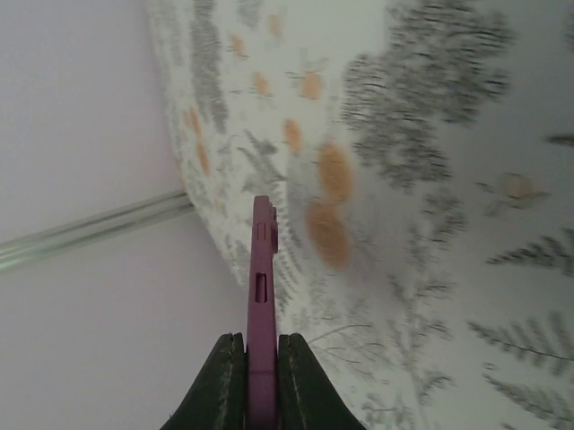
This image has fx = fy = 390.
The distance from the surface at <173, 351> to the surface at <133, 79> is 34.1 cm.
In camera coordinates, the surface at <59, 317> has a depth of 45.7 cm.
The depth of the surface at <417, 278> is 15.9 cm.
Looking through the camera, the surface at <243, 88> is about 25.6 cm away.
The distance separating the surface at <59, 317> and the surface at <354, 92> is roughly 46.6 cm.
